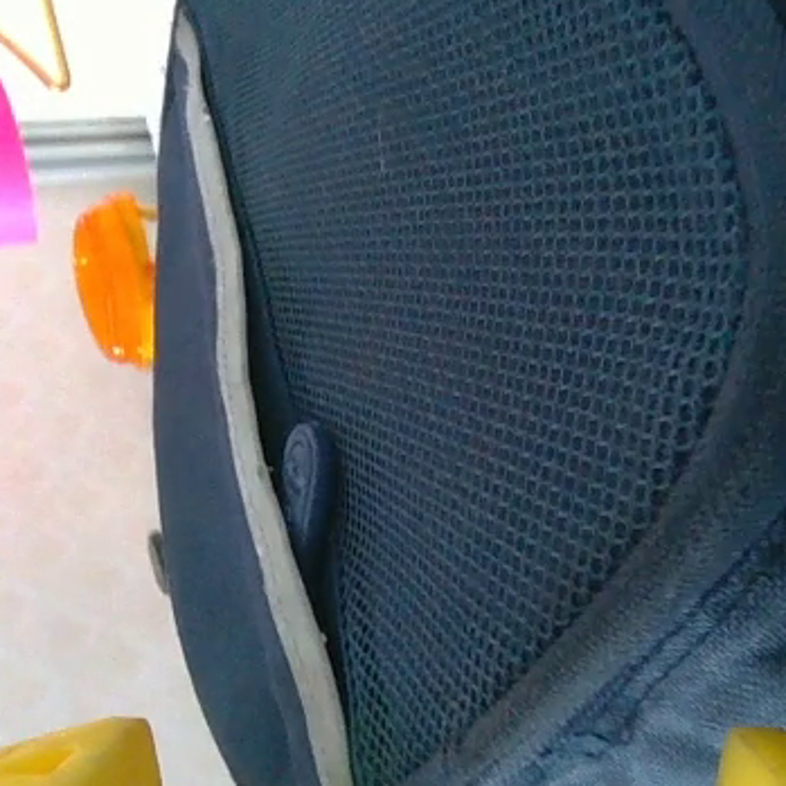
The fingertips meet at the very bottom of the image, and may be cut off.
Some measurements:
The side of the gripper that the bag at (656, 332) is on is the right.
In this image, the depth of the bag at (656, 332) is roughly 8.8 centimetres.
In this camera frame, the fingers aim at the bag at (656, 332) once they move up.
